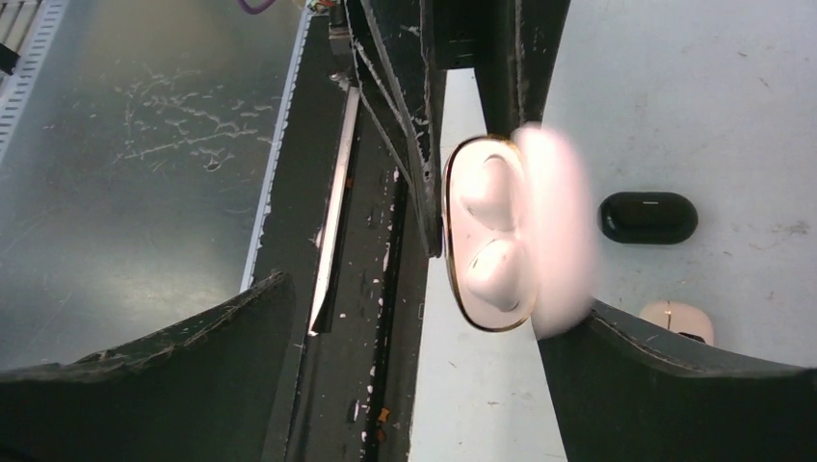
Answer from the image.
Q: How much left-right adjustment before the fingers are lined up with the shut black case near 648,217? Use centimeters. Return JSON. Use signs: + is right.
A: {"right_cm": 17.0}
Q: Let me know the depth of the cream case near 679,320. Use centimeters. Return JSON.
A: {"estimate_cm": 27.1}
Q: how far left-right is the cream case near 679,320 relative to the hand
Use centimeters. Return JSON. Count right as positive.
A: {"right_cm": 17.7}
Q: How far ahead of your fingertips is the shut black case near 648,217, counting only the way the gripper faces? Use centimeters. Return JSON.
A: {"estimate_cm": 11.3}
